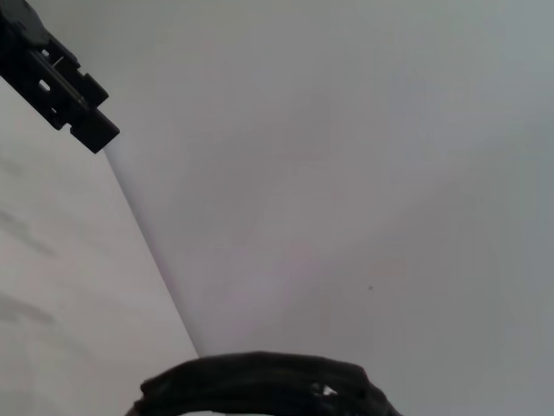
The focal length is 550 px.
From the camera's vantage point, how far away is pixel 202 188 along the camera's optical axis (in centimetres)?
56.5

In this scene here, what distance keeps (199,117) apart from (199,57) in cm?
7.5

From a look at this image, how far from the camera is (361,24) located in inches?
19.84

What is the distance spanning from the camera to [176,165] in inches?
23.48

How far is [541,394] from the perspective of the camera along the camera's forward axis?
0.352 m

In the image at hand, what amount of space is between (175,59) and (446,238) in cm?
38.9

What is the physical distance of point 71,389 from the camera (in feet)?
1.194

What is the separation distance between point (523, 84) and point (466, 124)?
0.158 feet

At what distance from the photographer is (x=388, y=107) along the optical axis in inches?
18.36

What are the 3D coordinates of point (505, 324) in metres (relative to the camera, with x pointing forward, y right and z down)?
(0.374, 0.154, 0.079)

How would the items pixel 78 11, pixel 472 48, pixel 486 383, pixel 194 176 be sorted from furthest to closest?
pixel 78 11 → pixel 194 176 → pixel 472 48 → pixel 486 383

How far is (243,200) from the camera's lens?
1.741 feet

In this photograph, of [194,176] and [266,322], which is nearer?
[266,322]

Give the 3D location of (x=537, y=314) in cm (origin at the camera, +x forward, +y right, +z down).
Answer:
(36.4, 17.1, 7.0)

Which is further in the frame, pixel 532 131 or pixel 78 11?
pixel 78 11

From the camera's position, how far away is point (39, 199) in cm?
49.7

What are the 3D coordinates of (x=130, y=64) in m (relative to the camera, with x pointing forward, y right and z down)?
(0.690, -0.183, -0.179)

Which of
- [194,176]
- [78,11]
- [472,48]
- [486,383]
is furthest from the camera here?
[78,11]

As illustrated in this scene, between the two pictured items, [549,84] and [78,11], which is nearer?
[549,84]

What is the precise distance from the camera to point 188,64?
24.67 inches

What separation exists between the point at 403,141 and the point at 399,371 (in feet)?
0.592

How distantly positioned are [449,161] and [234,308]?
228mm

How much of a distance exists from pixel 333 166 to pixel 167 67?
0.274 meters
